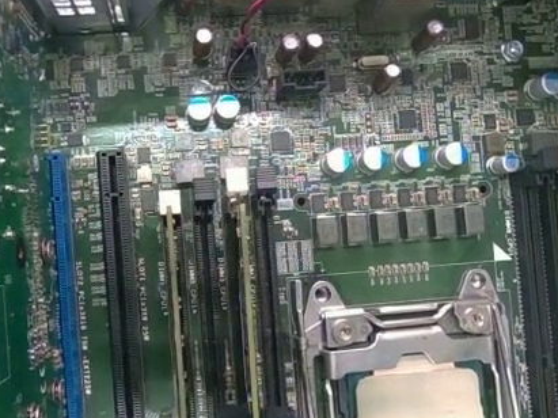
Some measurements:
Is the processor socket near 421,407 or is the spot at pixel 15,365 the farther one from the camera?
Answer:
The processor socket near 421,407 is further.
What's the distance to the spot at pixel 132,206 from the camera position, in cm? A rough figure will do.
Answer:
Its depth is about 18 centimetres.
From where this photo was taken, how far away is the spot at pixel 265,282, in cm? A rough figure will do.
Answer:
18 centimetres.
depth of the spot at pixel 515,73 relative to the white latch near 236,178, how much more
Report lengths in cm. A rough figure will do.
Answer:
Roughly 4 centimetres farther from the camera.
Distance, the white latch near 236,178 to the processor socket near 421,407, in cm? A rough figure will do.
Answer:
roughly 10 centimetres
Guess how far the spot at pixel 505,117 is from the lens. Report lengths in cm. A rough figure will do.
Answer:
The depth is 20 centimetres.
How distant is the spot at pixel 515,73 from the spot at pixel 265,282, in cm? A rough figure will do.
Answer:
Estimated: 12 centimetres.
